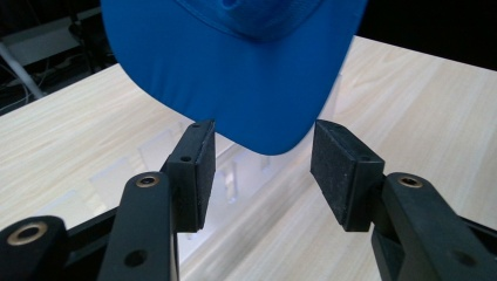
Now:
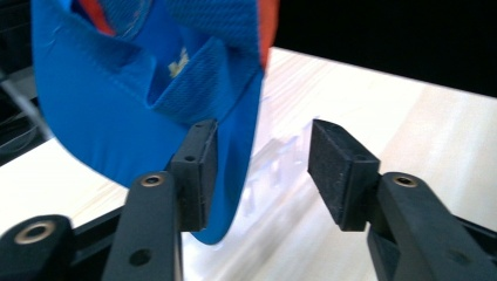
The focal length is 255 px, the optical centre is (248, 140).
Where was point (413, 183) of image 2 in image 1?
on the gripper
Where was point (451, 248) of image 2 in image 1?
on the gripper
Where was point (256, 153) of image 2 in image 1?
hidden
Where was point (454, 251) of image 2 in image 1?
on the gripper
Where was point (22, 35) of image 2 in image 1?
out of view
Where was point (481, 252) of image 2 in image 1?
on the gripper
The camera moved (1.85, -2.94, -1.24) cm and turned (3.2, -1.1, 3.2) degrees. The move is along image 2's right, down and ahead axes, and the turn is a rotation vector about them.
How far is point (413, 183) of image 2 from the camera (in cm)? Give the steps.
Same point in image 1: it moves with the camera, so can't triangulate
Depth ≈ 7.3 cm
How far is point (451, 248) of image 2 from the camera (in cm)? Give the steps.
Same point in image 1: it moves with the camera, so can't triangulate
Depth ≈ 5.2 cm
